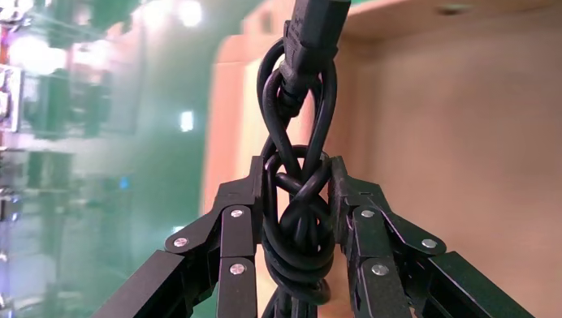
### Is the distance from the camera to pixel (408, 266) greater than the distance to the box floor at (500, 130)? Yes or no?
No

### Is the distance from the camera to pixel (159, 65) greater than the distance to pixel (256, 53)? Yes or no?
Yes

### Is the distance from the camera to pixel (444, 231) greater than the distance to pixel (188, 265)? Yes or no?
Yes

